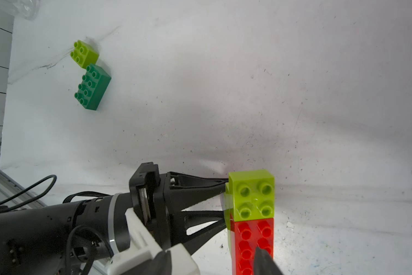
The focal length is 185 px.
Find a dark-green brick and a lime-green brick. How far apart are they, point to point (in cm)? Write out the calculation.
Dark-green brick: at (92, 85), depth ~ 29.9 cm
Lime-green brick: at (84, 53), depth ~ 30.3 cm
Difference in the image plane ~ 5.4 cm
Depth difference = 30.3 - 29.9 = 0.4 cm
Total distance = sqrt(difference in the image plane**2 + depth difference**2) = sqrt(5.4**2 + 0.4**2) = 5.4 cm
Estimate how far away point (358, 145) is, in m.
0.20
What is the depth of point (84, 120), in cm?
34.1
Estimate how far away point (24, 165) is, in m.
0.42
